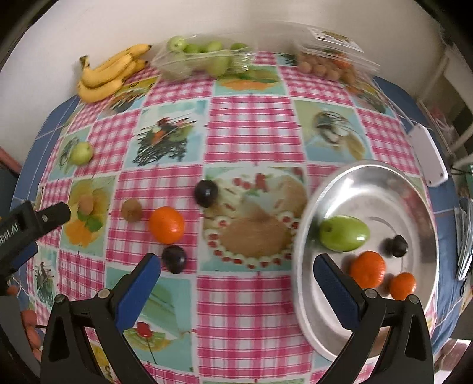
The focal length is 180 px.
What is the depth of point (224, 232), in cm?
18.1
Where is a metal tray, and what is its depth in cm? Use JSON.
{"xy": [370, 191], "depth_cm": 18.0}
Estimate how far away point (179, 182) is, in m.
0.20
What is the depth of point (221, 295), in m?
0.16
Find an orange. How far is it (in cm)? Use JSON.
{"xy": [166, 221], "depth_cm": 15.7}
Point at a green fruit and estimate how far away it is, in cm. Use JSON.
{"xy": [342, 234], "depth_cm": 14.3}
